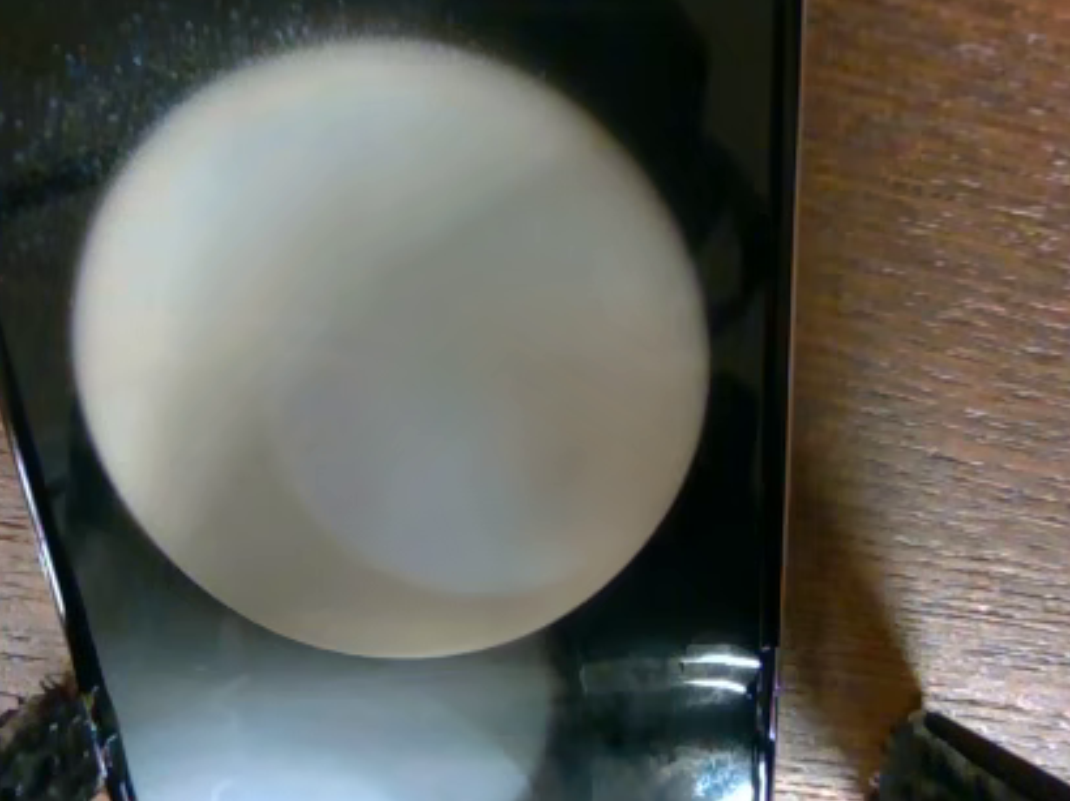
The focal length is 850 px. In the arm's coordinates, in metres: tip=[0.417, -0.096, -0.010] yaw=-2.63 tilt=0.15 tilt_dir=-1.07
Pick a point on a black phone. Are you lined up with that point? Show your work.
Black phone: pixel (523, 778)
Spot straight below the gripper: (497, 752)
Gap right in the image ≈ 0.003 m
Gap up in the image ≈ -0.004 m
Image right, in the arm's axes = (cos(yaw), sin(yaw)) = (cos(-2.63), sin(-2.63)) = (-0.872, -0.490)
Image up, in the arm's axes = (-sin(yaw), cos(yaw)) = (0.490, -0.872)
Move = gap right · image right + gap up · image up = 0.003 · (-0.872, -0.490) + (-0.004) · (0.490, -0.872) = (-0.005, 0.002) m
Target = tip + move = (0.417, -0.096) + (-0.005, 0.002) = (0.412, -0.094) m
Distance to move = √((-0.005)² + 0.002²) = 0.005 m
Lined up (within 0.02 m)? 0.005 < 0.02, so yes
